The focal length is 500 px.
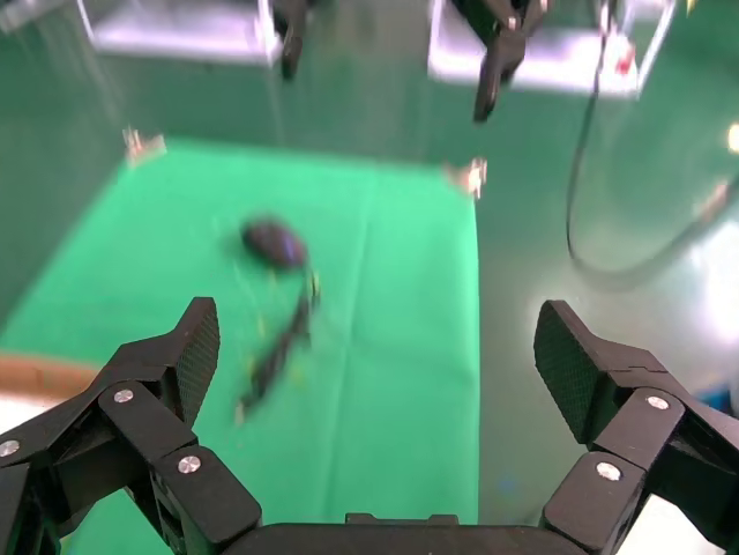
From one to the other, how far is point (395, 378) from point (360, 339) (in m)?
0.059

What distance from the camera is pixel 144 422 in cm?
9.5

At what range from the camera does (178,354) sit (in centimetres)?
12.1

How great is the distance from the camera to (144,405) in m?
0.100

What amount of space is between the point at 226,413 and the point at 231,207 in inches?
11.21

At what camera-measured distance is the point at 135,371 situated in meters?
0.114

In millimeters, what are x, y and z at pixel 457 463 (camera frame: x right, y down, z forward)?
(84, 177, 480)

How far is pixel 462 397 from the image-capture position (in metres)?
0.520

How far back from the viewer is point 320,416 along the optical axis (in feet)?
1.651

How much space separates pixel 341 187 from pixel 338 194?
0.014 meters

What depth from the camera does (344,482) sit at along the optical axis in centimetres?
46.9

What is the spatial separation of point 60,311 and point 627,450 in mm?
623

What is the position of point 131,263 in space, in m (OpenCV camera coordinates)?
(-0.294, -0.018, 0.607)

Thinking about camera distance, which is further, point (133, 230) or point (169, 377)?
point (133, 230)

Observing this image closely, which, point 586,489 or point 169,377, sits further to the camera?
point 169,377

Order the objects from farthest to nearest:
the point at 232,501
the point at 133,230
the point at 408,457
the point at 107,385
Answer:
1. the point at 133,230
2. the point at 408,457
3. the point at 107,385
4. the point at 232,501

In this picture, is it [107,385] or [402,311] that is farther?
[402,311]

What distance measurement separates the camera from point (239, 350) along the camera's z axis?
0.542m

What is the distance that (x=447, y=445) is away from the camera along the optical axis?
49.0cm

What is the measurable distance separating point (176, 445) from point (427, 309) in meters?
0.501

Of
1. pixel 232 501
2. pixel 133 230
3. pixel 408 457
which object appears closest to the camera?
pixel 232 501

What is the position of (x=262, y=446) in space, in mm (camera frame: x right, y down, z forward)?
(-105, 166, 485)
